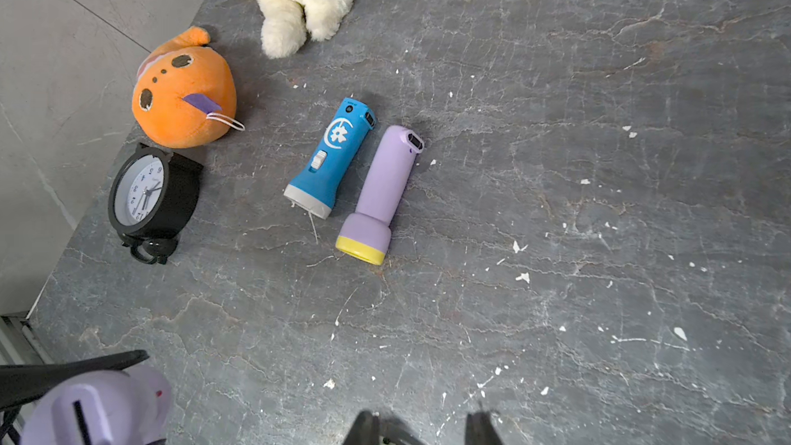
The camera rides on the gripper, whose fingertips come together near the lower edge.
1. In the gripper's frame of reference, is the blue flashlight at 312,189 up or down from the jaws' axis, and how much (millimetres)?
Down by 53mm
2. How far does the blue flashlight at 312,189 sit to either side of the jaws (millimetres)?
Left by 109mm
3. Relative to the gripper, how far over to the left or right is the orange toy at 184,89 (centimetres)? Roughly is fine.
Left by 26cm
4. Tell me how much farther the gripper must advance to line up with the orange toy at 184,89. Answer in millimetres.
About 351mm
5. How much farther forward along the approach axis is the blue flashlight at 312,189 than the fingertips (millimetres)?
About 263mm
